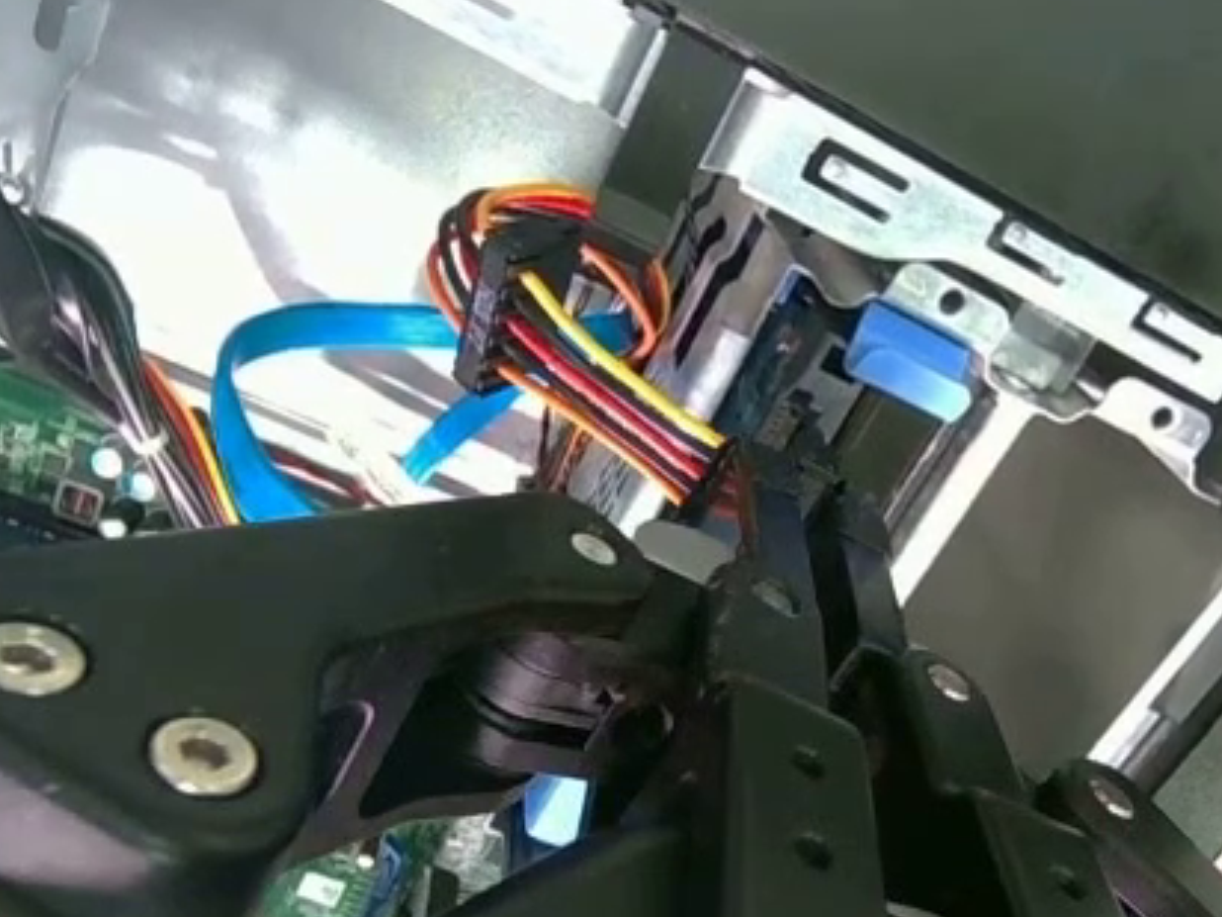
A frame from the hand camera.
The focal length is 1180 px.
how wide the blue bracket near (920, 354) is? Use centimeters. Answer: around 1.1 cm
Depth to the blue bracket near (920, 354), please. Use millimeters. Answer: around 156 mm
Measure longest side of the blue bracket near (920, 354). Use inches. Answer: around 0.7 in
